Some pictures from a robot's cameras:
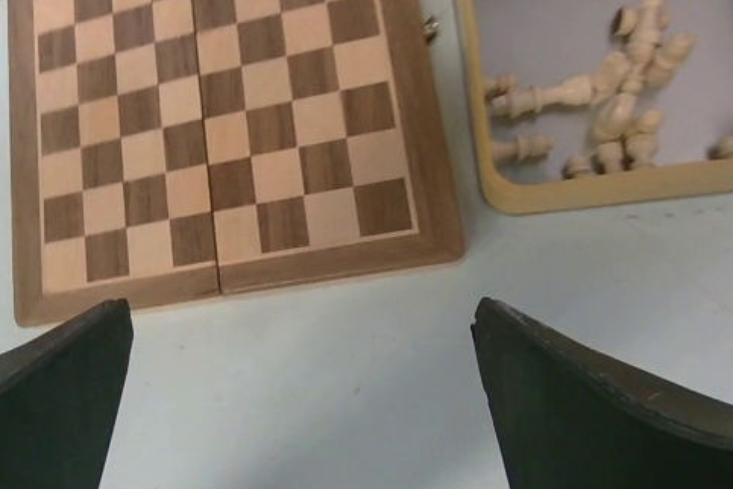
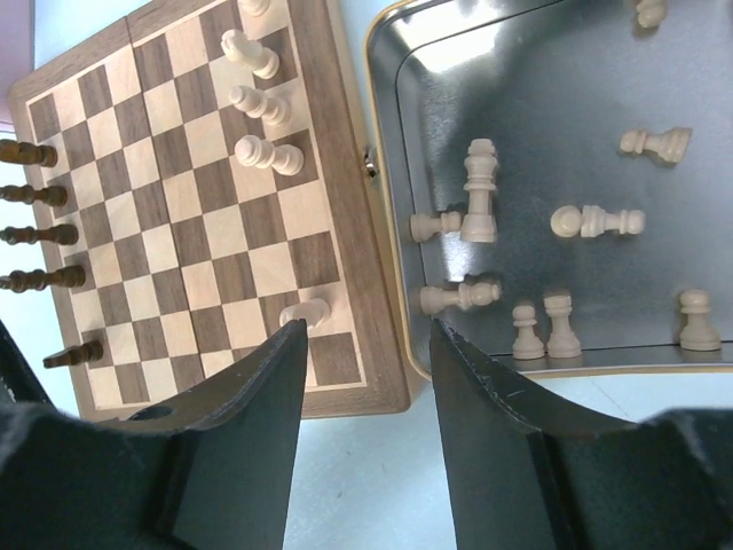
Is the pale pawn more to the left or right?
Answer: left
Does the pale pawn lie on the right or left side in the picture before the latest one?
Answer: right
